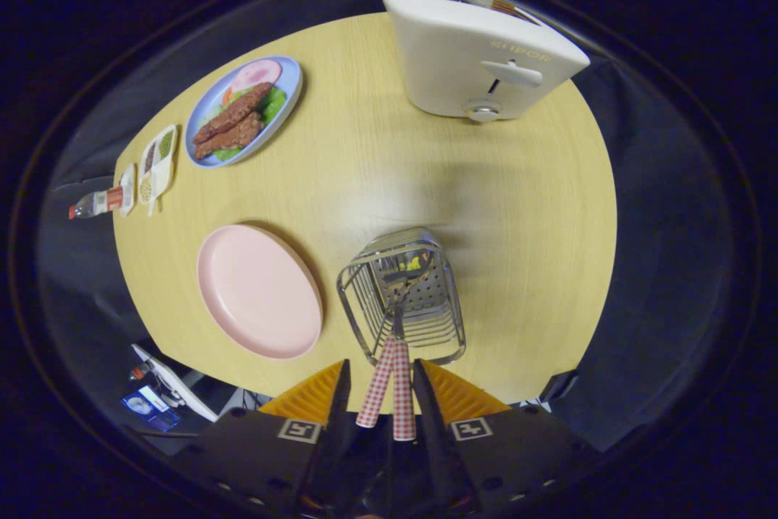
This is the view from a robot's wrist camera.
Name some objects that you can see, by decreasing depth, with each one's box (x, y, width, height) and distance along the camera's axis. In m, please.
- pink oval plate: [197, 225, 125, 135]; 0.275 m
- cooked meat piece: [196, 112, 68, 47]; 0.184 m

